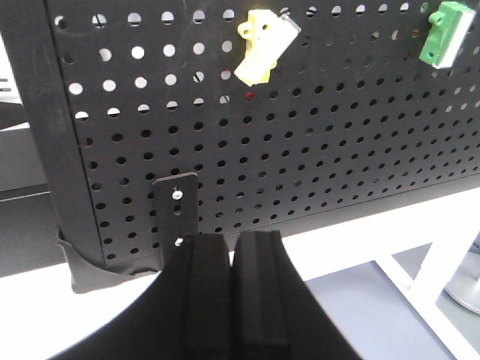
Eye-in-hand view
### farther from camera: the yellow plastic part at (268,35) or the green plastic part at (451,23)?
My answer is the green plastic part.

